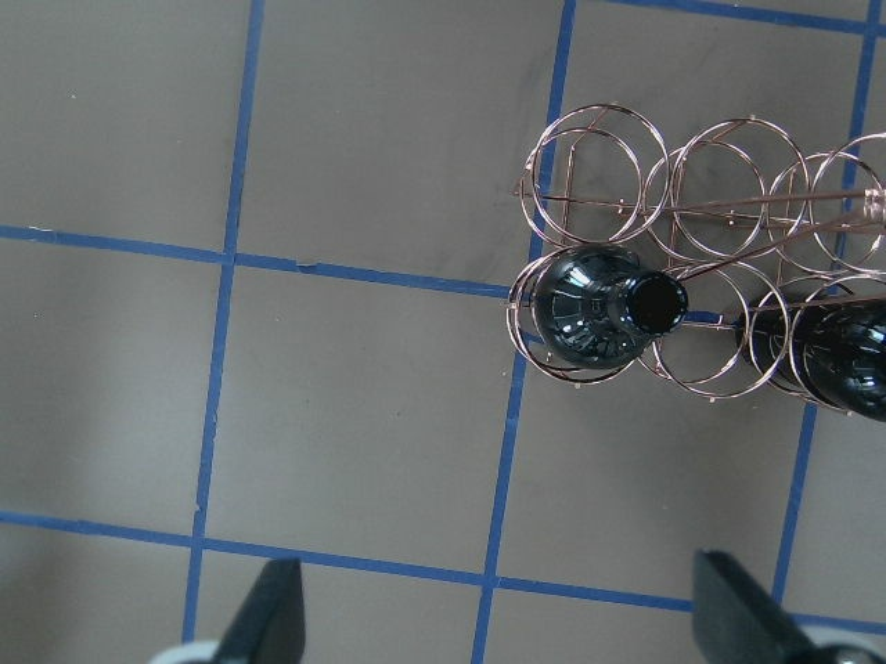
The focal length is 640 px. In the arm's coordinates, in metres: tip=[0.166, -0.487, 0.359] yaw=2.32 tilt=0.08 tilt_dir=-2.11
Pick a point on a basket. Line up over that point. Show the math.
Basket: at (720, 216)
Going straight down, the gripper lands at: (472, 395)
Gap right in the picture ~ 0.197 m
Gap up in the picture ~ 0.139 m
Picture right, in the arm's axes = (cos(yaw), sin(yaw)) = (cos(2.32), sin(2.32)) = (-0.681, 0.732)
Picture up, in the arm's axes = (-sin(yaw), cos(yaw)) = (-0.732, -0.681)
Move = gap right * picture right + gap up * picture up = 0.197 * (-0.681, 0.732) + 0.139 * (-0.732, -0.681) = (-0.236, 0.050) m
Target = tip + move = (0.166, -0.487) + (-0.236, 0.050) = (-0.070, -0.437) m
Distance to move = sqrt((-0.236)**2 + 0.050**2) = 0.241 m
Lined up before moving (within 0.02 m)? 0.241 >= 0.02, so no
